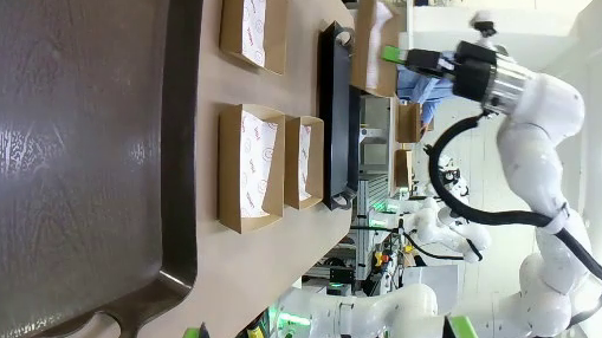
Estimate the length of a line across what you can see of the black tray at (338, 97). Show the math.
Actual size ~ 42.4 cm
Opposite edges: (337, 22), (343, 208)
Size in the image = sqrt((343 - 337)**2 + (208 - 22)**2) = 186 px
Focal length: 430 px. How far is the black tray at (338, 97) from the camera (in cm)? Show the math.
Distance from the camera = focal length * actual size / size in the image = 430 * 42.4 / 186 = 98.0 cm
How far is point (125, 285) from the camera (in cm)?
30.4
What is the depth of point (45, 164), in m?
0.222
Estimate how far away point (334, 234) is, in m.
0.984
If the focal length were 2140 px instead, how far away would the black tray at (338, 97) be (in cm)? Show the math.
Distance from the camera = focal length * actual size / size in the image = 2140 * 42.4 / 186 = 487.8 cm
